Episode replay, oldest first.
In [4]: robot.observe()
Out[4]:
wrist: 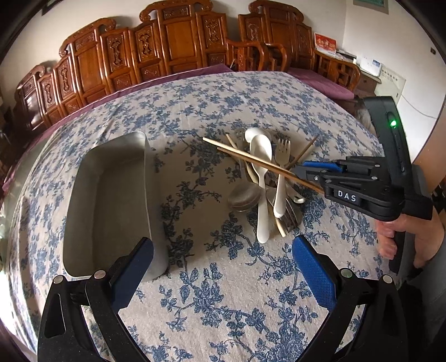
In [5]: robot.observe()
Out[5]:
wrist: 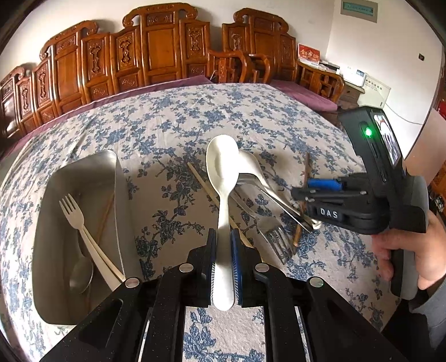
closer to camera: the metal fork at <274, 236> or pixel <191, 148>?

the metal fork at <274, 236>

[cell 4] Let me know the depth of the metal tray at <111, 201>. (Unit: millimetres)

approx. 223 mm

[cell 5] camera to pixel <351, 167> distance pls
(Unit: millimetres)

approx. 305 mm

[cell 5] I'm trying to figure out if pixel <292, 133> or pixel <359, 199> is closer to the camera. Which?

pixel <359, 199>

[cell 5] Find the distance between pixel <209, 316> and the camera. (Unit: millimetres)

approx. 126 mm

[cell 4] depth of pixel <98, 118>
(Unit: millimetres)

approx. 413 mm

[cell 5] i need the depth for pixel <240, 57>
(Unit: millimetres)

approx. 673 mm

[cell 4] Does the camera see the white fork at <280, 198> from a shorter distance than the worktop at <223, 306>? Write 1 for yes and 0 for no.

0

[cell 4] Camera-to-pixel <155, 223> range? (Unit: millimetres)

approx. 163 mm

